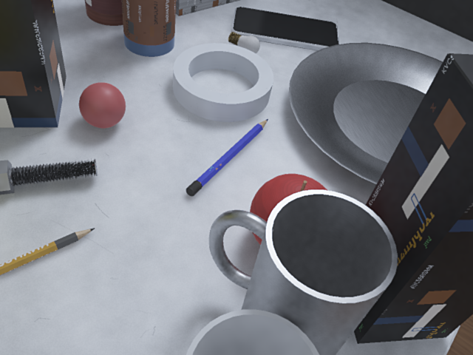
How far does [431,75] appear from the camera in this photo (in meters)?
0.56

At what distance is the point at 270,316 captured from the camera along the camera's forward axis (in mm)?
254

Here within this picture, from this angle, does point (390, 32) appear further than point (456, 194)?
Yes

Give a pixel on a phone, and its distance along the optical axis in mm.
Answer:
[284, 29], 598 mm

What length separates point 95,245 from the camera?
1.177 feet

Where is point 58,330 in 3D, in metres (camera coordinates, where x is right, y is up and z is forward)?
(-0.121, -0.103, 0.312)

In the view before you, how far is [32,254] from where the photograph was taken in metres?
0.34

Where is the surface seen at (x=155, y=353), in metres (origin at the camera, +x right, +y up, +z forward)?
(-0.055, -0.118, 0.310)

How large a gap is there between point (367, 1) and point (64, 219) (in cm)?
56.0

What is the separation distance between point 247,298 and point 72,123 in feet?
0.84

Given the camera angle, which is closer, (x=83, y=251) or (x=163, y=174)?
(x=83, y=251)

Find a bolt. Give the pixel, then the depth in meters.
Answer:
(42, 173), 0.379 meters

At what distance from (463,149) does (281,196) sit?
0.14 meters

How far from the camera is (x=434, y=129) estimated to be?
239 millimetres

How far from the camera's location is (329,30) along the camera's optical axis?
61.0 cm

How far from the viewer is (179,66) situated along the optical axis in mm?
487

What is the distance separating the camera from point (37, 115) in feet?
1.39

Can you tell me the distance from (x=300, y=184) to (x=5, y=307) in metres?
0.23

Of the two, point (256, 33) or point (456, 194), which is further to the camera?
point (256, 33)
